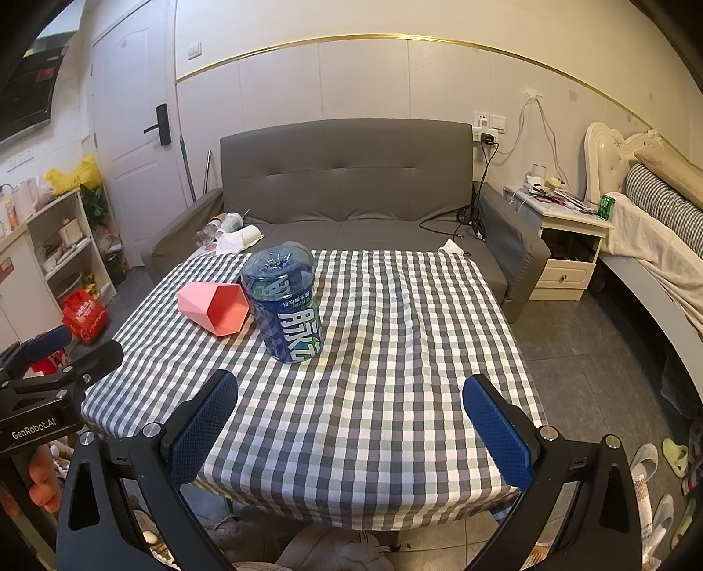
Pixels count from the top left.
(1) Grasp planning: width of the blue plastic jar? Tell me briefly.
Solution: For the blue plastic jar, the width is 6.3 cm.
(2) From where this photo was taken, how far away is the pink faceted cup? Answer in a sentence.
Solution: The image puts the pink faceted cup at a depth of 28.4 cm.
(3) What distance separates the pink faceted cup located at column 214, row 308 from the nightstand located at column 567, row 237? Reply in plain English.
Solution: Straight-line distance, the pink faceted cup to the nightstand: 156.3 cm.
